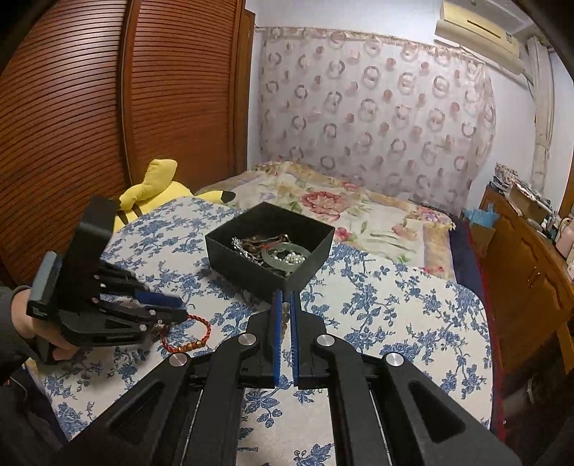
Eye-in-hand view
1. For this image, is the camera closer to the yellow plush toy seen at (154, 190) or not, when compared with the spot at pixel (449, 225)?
yes
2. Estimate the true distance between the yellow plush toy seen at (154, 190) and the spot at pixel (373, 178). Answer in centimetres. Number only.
185.1
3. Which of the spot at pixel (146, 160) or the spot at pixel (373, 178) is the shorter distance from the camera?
spot at pixel (146, 160)
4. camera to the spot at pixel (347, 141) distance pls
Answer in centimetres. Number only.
183.8
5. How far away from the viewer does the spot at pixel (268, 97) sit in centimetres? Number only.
190.1
